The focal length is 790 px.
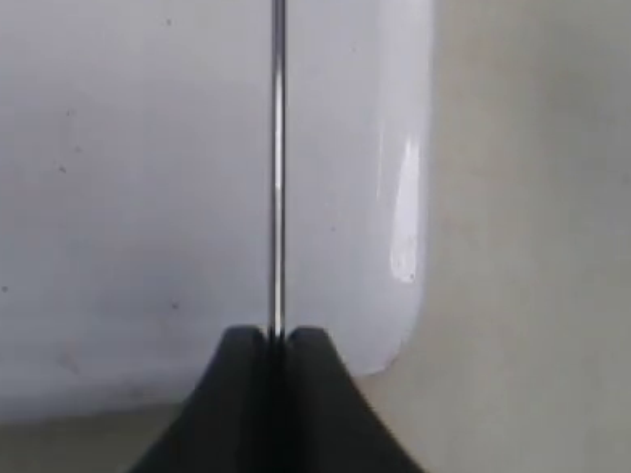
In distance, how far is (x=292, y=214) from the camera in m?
0.23

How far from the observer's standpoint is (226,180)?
204mm

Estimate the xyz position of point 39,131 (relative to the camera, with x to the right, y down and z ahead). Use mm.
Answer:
(-57, -22, 159)

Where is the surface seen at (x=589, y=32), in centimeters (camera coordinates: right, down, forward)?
(14.4, -10.8, 42.3)

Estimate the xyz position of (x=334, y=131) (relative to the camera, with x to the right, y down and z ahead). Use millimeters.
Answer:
(6, -32, 242)

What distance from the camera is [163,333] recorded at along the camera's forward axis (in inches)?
7.35

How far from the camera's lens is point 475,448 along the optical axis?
1.060 ft

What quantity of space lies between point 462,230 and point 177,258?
152 mm

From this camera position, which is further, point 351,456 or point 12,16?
point 12,16

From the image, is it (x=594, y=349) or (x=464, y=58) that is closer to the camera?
(x=464, y=58)

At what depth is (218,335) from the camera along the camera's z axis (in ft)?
0.66

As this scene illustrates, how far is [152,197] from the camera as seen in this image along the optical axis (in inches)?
7.24

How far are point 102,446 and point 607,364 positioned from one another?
0.34 metres

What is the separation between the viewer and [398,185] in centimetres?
26.9

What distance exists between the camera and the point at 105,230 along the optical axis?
17.4cm

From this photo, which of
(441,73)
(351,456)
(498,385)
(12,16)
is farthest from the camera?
(498,385)

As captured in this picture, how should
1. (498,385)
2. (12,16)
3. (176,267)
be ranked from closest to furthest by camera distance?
(12,16) → (176,267) → (498,385)

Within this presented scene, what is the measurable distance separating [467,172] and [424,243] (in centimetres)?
5.3

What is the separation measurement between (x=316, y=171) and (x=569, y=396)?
9.05 inches

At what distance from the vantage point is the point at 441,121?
29.8 cm

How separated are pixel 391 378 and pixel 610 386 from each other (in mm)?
230

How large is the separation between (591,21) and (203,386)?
38.8 centimetres
